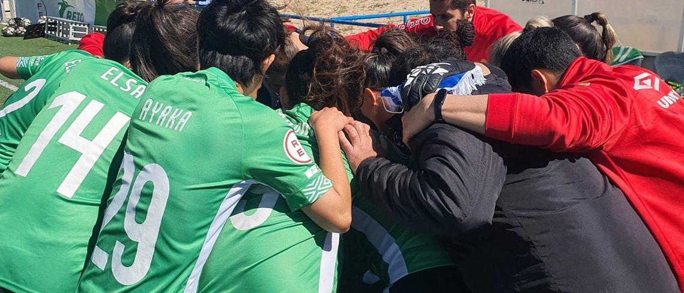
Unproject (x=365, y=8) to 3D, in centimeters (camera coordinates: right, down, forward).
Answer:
(81, -478, 2126)

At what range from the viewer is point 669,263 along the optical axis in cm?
221

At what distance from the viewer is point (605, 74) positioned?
7.87 feet

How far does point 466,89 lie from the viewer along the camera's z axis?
7.20 feet

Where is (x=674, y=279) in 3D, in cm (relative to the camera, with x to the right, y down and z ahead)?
(119, 48, 219)

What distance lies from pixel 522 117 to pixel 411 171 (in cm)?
40

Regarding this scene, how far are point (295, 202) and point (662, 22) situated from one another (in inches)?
350

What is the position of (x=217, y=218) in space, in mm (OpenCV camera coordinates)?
(-380, 221, 1874)

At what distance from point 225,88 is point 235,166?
10.7 inches

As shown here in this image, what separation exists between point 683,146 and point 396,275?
1212 millimetres

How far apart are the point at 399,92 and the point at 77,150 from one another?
3.90 feet

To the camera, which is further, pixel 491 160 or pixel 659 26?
pixel 659 26

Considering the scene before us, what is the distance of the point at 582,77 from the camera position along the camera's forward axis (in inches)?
94.6

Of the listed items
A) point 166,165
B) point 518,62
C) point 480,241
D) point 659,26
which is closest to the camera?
point 166,165

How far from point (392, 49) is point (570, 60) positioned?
2.45 ft

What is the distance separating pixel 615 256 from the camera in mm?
2063

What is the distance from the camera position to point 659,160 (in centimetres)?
226

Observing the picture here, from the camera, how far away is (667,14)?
29.4 ft

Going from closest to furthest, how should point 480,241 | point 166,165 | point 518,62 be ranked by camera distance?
point 166,165, point 480,241, point 518,62

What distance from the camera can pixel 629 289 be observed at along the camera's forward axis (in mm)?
2047

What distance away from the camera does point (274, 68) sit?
2853mm

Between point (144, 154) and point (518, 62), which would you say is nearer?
point (144, 154)

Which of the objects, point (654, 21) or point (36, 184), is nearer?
point (36, 184)
